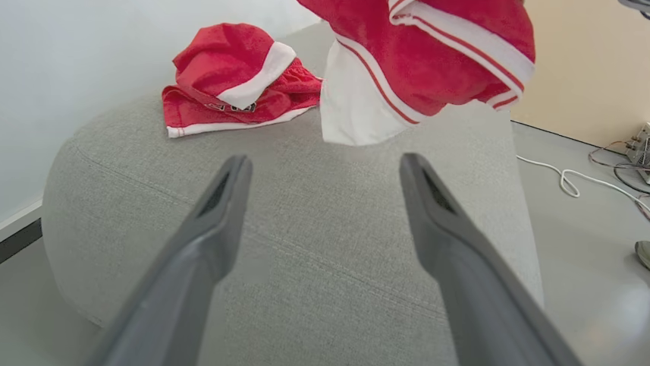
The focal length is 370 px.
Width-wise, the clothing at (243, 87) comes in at 6.2 inches.
